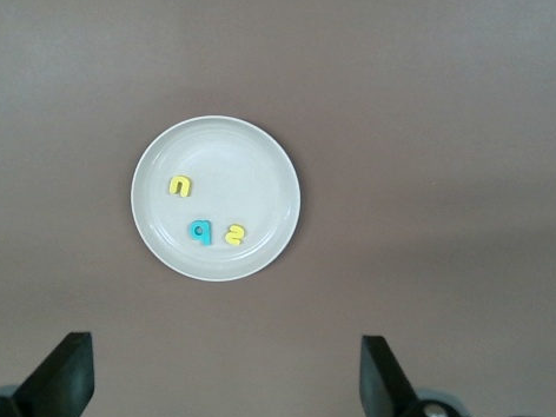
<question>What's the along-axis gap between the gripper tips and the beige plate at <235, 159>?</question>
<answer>38.8 centimeters.</answer>
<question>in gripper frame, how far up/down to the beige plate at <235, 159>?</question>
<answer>3.9 centimeters up.</answer>
